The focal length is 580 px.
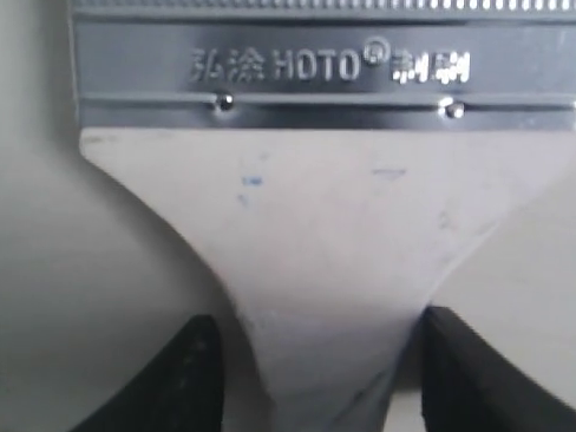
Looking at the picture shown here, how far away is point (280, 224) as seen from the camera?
10.2 centimetres

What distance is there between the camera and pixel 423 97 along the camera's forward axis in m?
0.095

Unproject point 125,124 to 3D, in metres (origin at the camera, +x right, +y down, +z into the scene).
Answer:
(-0.027, -0.016, 0.100)

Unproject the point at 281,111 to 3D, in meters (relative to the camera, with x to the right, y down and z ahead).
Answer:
(-0.001, -0.018, 0.097)

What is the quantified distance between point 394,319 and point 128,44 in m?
0.067

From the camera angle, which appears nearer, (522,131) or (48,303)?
(522,131)

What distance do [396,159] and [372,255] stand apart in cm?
1.8

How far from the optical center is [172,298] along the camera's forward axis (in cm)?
12.8

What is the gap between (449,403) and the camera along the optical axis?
10.0cm

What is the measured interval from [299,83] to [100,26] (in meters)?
0.034

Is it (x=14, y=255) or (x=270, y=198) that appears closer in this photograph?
(x=270, y=198)

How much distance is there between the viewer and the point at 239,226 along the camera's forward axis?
10.3 centimetres

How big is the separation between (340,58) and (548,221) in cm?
5.8

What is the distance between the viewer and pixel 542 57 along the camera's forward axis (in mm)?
95

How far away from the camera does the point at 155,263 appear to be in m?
0.126

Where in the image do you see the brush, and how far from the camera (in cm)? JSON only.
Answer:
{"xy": [331, 204], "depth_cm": 10.1}

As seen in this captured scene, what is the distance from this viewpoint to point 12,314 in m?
0.130
